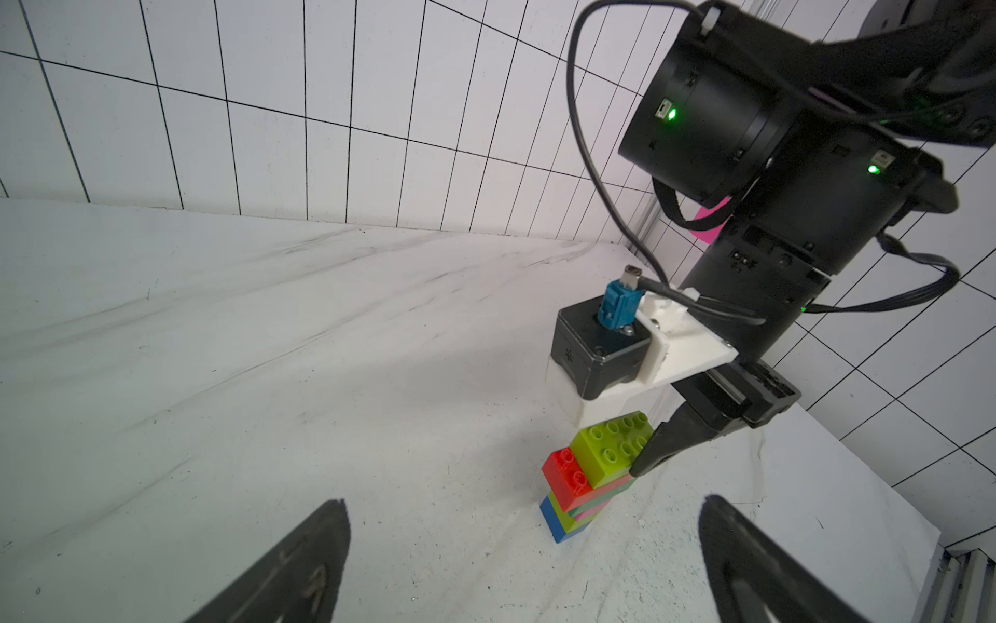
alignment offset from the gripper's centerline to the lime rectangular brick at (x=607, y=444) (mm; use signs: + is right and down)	[61, 90]
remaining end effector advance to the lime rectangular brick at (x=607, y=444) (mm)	108
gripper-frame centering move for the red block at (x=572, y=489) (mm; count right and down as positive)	[37, 111]
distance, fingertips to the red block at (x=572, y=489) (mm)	149
